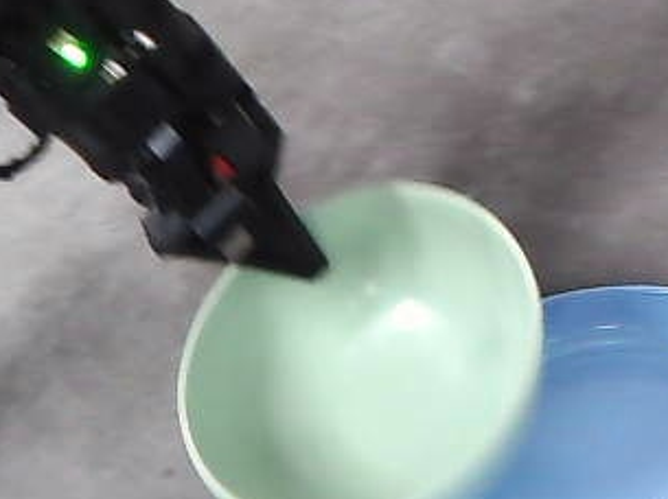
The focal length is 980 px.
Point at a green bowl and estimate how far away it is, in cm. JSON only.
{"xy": [349, 401], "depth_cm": 40.4}
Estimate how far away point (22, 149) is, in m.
0.671
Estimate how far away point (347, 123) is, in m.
0.562
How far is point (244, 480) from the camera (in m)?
0.371
